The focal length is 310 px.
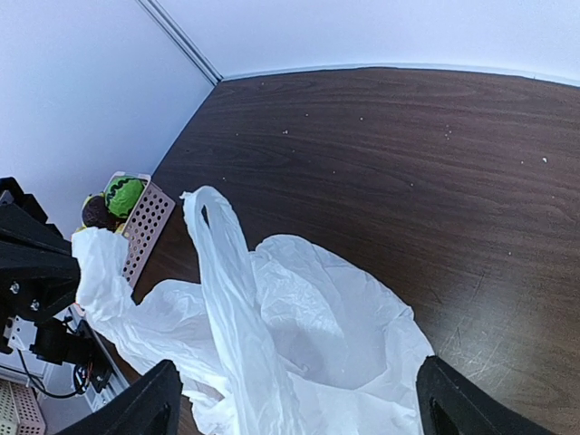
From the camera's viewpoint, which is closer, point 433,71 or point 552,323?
point 552,323

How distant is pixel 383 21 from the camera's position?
438 mm

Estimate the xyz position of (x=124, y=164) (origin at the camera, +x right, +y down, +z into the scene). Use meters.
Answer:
(-0.435, -0.131, 0.699)

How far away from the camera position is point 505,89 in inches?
14.13

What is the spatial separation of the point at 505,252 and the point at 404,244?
0.384 feet

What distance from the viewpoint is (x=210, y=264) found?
0.484 feet

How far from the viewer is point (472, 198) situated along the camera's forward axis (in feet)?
1.044

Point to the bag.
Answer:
(363,336)

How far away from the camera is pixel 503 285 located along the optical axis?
259 millimetres

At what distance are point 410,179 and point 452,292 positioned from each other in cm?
15.3

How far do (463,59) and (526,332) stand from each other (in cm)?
42.6

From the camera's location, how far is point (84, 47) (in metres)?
0.533

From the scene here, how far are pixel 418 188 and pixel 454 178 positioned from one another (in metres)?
0.049

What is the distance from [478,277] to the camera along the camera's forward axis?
0.277m

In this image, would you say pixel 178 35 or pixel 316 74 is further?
pixel 178 35

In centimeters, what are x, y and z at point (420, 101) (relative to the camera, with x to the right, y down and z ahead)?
(19.3, -17.4, 42.2)

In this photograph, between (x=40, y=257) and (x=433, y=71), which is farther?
(x=433, y=71)

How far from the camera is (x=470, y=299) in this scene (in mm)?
271
